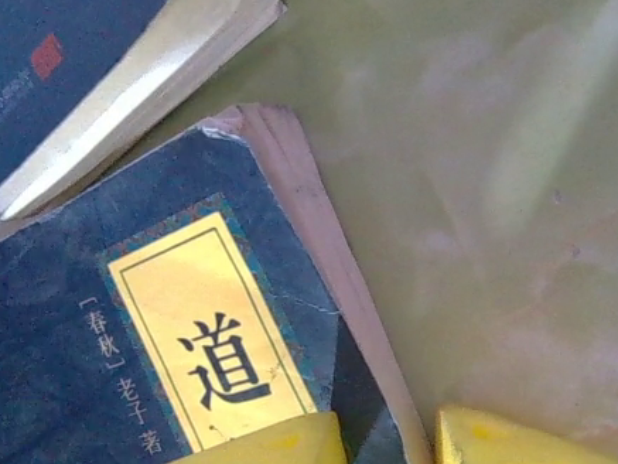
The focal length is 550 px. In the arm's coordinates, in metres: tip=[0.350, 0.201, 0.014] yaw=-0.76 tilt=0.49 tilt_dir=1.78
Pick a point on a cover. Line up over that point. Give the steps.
Cover: pixel (47, 344)
Going straight down, the gripper lands at: (384, 431)
Offset right in the image ≈ -0.068 m
Offset up in the image ≈ 0.010 m
Image right, in the arm's axes = (cos(yaw), sin(yaw)) = (cos(-0.76), sin(-0.76)) = (0.725, -0.689)
Image up, in the arm's axes = (-sin(yaw), cos(yaw)) = (0.689, 0.725)
Move = offset right × image right + offset up × image up = -0.068 × (0.725, -0.689) + 0.010 × (0.689, 0.725) = (-0.042, 0.054) m
New position = tip + move = (0.350, 0.201) + (-0.042, 0.054) = (0.308, 0.255) m
Length of the move = √((-0.042)² + 0.054²) = 0.068 m
Lined up before the move (within 0.02 m)? 0.068 ≥ 0.02, so no
